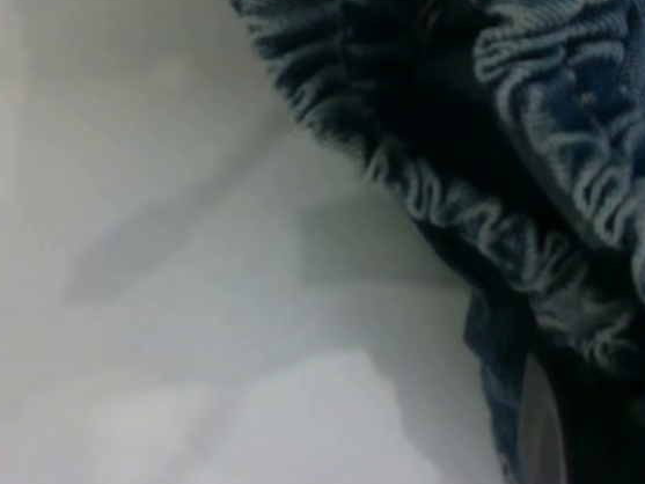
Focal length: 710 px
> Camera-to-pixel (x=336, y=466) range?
Close to 18.6 centimeters.
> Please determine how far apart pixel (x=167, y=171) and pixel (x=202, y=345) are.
Around 4.2 centimeters, point to point.
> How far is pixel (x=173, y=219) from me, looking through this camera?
15.4 centimeters.
